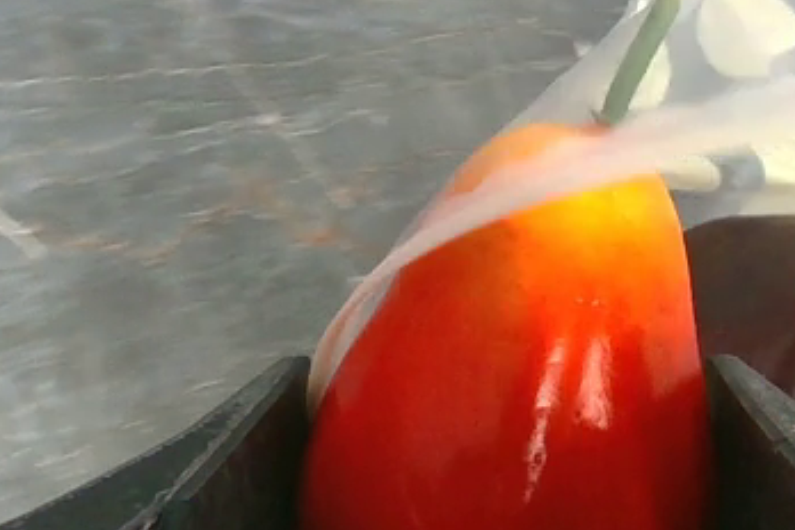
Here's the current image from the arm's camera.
> How far the fingers are from the glossy red-orange toy fruit located at 506,487? Report lengths in centimetres.
4.4
